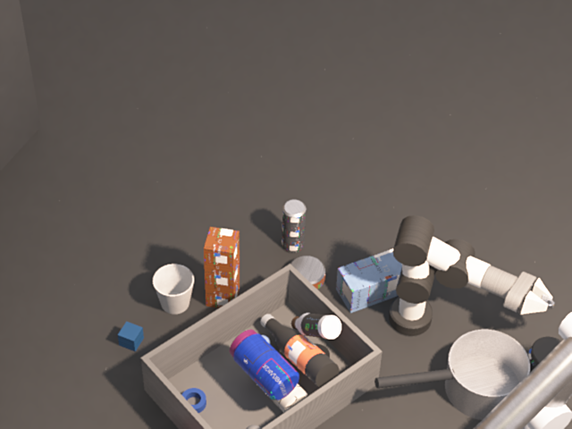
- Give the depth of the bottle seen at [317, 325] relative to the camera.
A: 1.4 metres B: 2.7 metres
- B: 2.7 metres
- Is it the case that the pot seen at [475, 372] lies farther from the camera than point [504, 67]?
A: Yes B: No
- B: No
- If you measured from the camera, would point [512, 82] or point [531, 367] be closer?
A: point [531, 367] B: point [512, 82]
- A: point [531, 367]
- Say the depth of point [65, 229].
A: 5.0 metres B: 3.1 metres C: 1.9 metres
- B: 3.1 metres
